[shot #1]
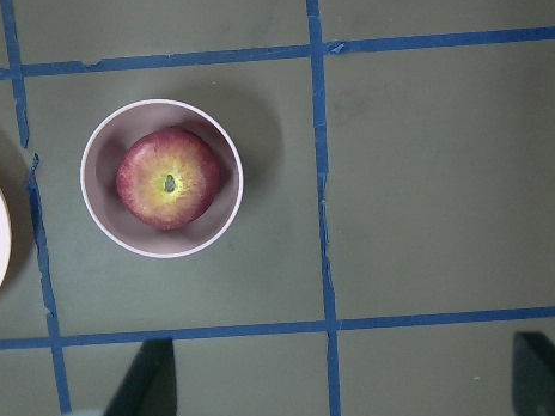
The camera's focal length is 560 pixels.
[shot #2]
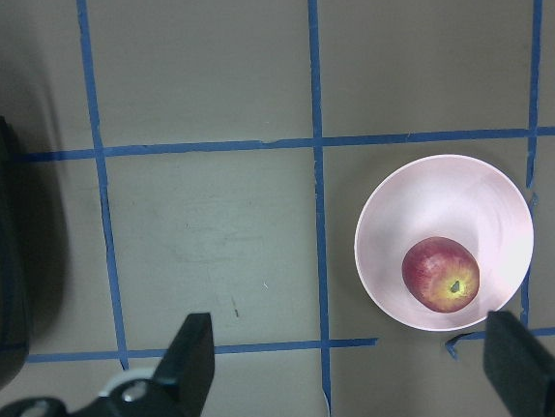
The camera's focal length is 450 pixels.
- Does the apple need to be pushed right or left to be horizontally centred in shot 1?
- right
